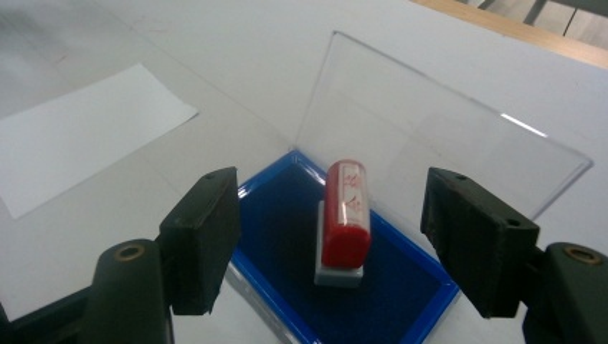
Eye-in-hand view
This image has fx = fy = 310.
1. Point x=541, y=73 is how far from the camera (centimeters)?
31.7 centimeters
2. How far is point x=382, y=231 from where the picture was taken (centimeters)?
18.4 centimeters
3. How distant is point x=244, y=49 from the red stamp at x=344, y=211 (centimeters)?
26.1 centimeters
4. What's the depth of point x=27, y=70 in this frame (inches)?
11.8 inches
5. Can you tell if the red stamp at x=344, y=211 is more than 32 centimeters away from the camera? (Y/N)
N
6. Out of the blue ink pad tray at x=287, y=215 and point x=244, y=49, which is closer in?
the blue ink pad tray at x=287, y=215
